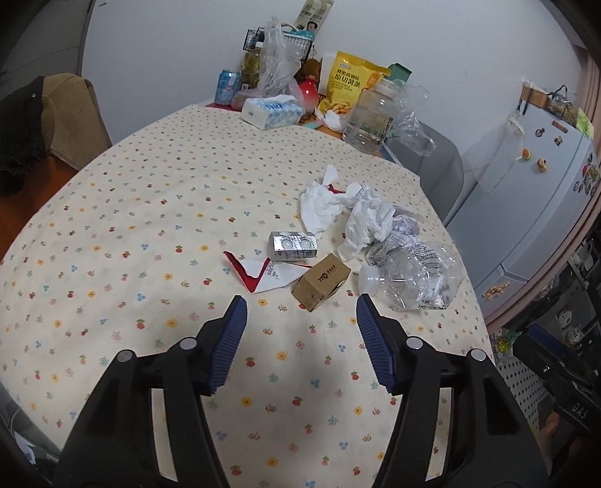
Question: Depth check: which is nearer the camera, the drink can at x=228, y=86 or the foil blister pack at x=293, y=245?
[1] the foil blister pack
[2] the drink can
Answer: 1

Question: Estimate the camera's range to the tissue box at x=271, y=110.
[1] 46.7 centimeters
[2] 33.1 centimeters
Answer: 1

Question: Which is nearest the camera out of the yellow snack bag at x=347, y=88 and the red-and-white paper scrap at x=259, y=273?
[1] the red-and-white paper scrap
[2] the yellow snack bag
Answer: 1

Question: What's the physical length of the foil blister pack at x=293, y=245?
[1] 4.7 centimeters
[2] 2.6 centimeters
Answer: 1

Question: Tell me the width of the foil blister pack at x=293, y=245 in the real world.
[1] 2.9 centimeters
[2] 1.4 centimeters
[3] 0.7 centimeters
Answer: 1

